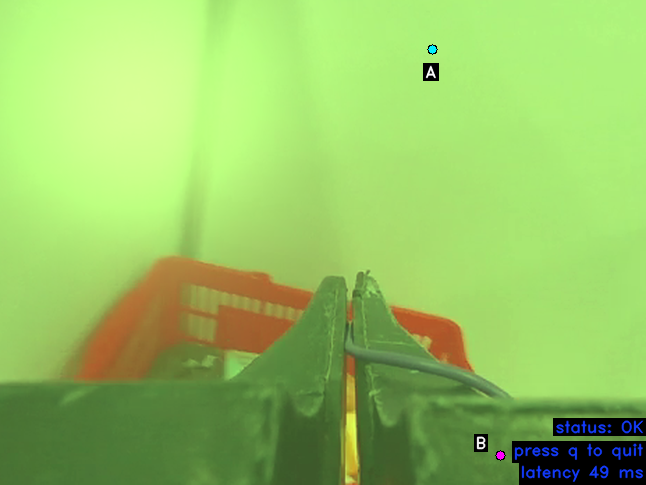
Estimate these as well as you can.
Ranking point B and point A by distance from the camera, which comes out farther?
My answer is point A.
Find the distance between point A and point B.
About 0.754 metres.
